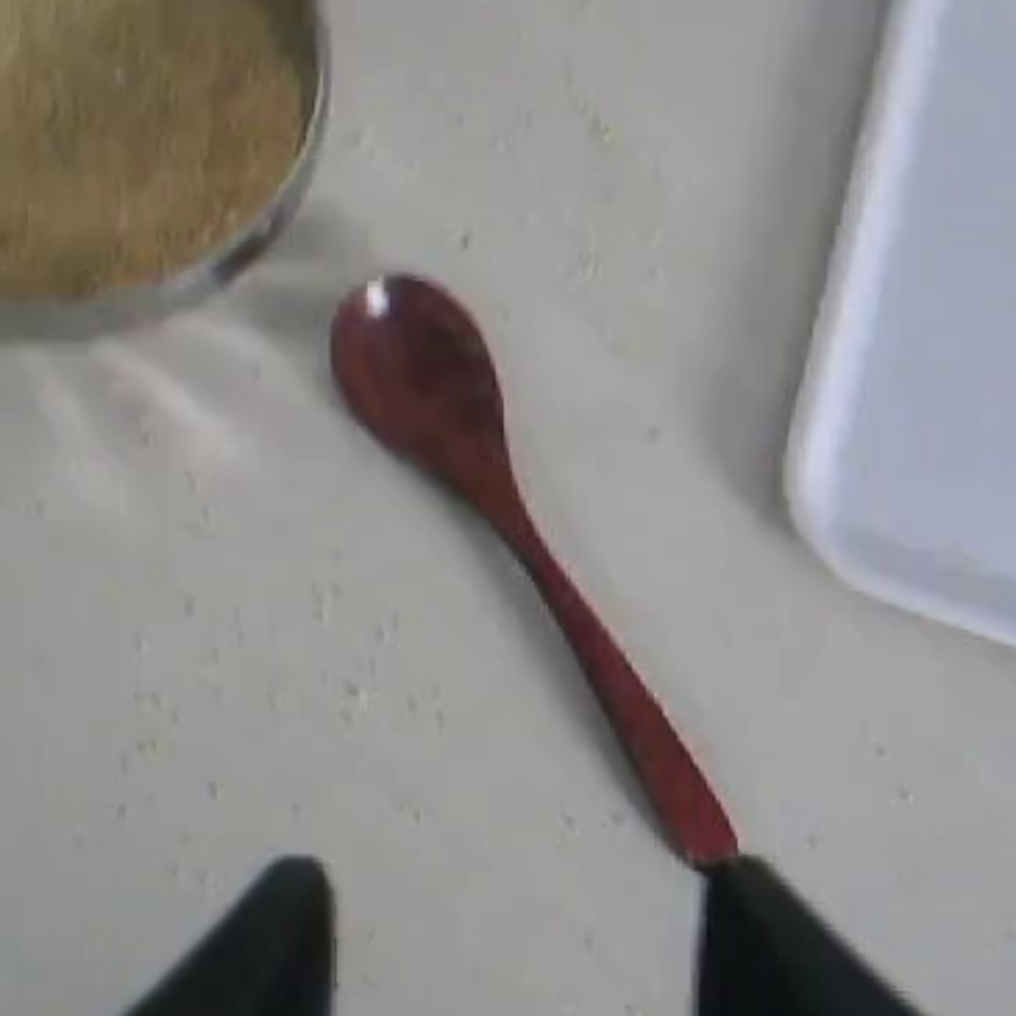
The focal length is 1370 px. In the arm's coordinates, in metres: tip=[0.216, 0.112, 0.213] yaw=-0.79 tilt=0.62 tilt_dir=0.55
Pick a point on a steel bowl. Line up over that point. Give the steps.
Steel bowl: pixel (118, 307)
Going straight down, the gripper lands at: (360, 942)
Offset right in the image ≈ -0.061 m
Offset up in the image ≈ 0.133 m
Image right, in the arm's axes = (cos(yaw), sin(yaw)) = (cos(-0.79), sin(-0.79)) = (0.704, -0.710)
Image up, in the arm's axes = (-sin(yaw), cos(yaw)) = (0.710, 0.704)
Move = offset right × image right + offset up × image up = -0.061 × (0.704, -0.710) + 0.133 × (0.710, 0.704) = (0.051, 0.137) m
New position = tip + move = (0.216, 0.112) + (0.051, 0.137) = (0.267, 0.249) m
Distance to move = √(0.051² + 0.137²) = 0.146 m
Lined up already (within 0.02 m)? 0.146 ≥ 0.02, so no
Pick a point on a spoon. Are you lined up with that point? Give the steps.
Spoon: pixel (413, 368)
Going straight down, the gripper lands at: (360, 942)
Offset right in the image ≈ 0.006 m
Offset up in the image ≈ 0.147 m
Image right, in the arm's axes = (cos(yaw), sin(yaw)) = (cos(-0.79), sin(-0.79)) = (0.704, -0.710)
Image up, in the arm's axes = (-sin(yaw), cos(yaw)) = (0.710, 0.704)
Move = offset right × image right + offset up × image up = 0.006 × (0.704, -0.710) + 0.147 × (0.710, 0.704) = (0.109, 0.099) m
New position = tip + move = (0.216, 0.112) + (0.109, 0.099) = (0.325, 0.211) m
Distance to move = √(0.109² + 0.099²) = 0.147 m
Lined up (within 0.02 m)? 0.147 ≥ 0.02, so no
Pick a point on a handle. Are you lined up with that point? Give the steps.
Handle: pixel (691, 816)
Going straight down, the gripper lands at: (360, 942)
Offset right in the image ≈ 0.083 m
Offset up in the image ≈ 0.032 m
Image right, in the arm's axes = (cos(yaw), sin(yaw)) = (cos(-0.79), sin(-0.79)) = (0.704, -0.710)
Image up, in the arm's axes = (-sin(yaw), cos(yaw)) = (0.710, 0.704)
Move = offset right × image right + offset up × image up = 0.083 × (0.704, -0.710) + 0.032 × (0.710, 0.704) = (0.081, -0.036) m
New position = tip + move = (0.216, 0.112) + (0.081, -0.036) = (0.297, 0.076) m
Distance to move = √(0.081² + (-0.036)²) = 0.089 m
Lined up (within 0.02 m)? 0.089 ≥ 0.02, so no
